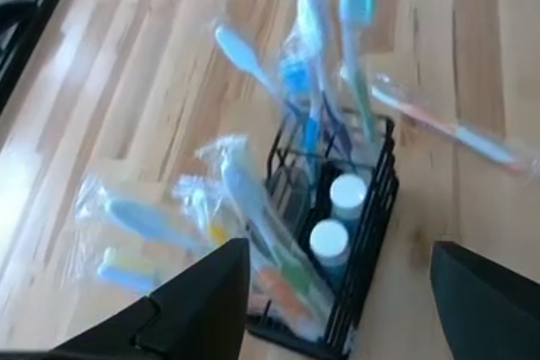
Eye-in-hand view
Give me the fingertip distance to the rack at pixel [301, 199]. 20.1 cm
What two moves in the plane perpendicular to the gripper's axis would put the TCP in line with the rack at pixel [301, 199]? left 0.9 cm, down 5.7 cm
